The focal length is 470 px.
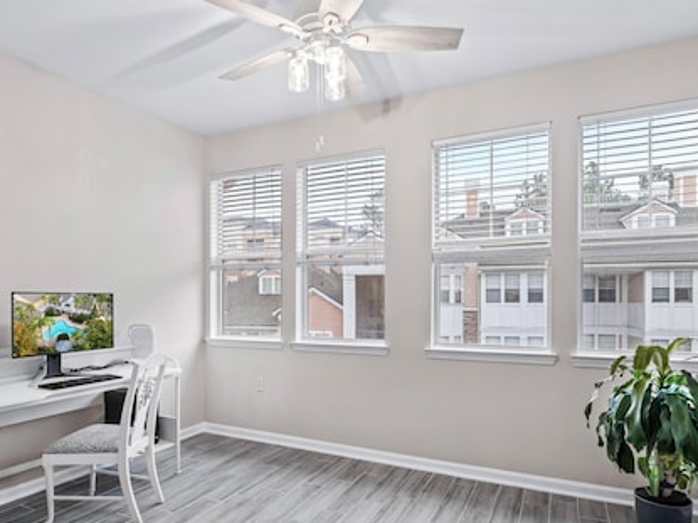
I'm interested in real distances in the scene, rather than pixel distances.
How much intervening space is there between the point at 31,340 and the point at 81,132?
5.02ft

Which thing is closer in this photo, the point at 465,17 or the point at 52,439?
the point at 465,17

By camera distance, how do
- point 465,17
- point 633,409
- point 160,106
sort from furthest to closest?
point 160,106 > point 465,17 > point 633,409

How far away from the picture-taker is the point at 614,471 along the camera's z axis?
2667mm

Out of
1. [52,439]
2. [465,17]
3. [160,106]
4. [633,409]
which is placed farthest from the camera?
[160,106]

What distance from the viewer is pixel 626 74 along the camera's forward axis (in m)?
2.83

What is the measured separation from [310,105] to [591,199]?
213cm

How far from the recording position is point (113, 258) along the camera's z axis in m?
3.60

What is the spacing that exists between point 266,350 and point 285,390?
0.38m

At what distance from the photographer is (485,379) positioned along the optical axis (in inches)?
121

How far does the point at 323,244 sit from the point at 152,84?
5.46 ft

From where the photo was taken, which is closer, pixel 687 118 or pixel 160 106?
pixel 687 118

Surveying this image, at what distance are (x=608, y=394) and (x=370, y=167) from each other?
228cm

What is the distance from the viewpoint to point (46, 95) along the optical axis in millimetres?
3222

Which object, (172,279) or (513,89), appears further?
(172,279)

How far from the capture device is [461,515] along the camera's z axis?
2.57 metres

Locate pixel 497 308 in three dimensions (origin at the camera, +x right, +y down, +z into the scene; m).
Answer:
(1.01, 0.33, 3.15)

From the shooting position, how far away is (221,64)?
309 cm

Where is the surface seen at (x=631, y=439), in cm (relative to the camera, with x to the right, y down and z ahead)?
(133, 84, 211)

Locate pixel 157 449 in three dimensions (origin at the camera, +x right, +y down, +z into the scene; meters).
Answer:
(-1.32, 1.31, 3.20)

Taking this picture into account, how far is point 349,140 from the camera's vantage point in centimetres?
372

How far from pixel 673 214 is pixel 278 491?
2.93 meters

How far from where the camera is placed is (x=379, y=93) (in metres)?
3.45
